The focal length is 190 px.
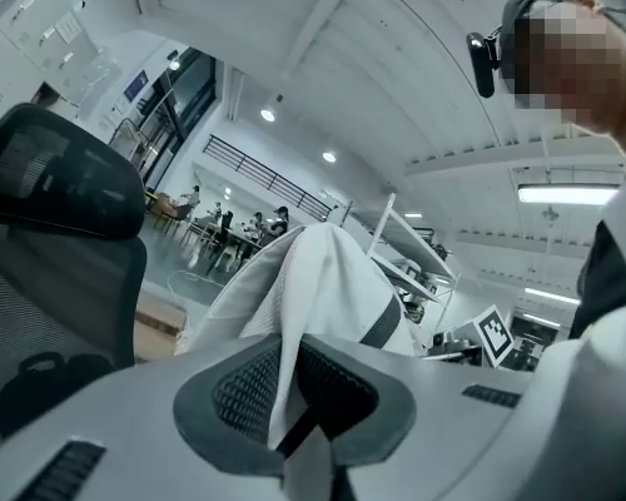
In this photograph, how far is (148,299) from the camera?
120.0 cm

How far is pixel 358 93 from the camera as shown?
1622 mm

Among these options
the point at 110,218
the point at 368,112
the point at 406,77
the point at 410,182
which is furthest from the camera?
the point at 410,182

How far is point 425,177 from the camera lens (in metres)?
2.17

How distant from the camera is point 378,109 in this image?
5.684 ft

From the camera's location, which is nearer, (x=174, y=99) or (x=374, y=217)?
(x=374, y=217)

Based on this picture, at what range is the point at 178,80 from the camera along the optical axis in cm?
246.2

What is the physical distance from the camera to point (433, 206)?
2799 millimetres

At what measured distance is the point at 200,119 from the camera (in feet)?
14.90

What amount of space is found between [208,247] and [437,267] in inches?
157.81

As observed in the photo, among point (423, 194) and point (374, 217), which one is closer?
point (374, 217)

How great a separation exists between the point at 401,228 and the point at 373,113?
132.0cm

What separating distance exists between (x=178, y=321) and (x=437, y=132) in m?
3.06

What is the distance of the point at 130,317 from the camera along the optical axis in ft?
1.08

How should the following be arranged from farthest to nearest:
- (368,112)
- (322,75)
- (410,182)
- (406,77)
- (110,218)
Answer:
(410,182) → (368,112) → (322,75) → (406,77) → (110,218)

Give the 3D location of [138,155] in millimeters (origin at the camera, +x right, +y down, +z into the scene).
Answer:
(-2901, -1581, 2152)

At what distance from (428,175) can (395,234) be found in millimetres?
876

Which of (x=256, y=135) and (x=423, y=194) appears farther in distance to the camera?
(x=256, y=135)

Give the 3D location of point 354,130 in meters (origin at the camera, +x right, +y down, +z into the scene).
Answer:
(0.532, -1.405, 2.005)

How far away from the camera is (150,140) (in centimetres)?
291.3

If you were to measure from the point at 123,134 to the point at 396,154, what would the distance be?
404.6 centimetres

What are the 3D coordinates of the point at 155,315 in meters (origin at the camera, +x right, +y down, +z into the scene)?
(-1.187, 0.526, 1.134)

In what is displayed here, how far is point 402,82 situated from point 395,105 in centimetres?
30.5
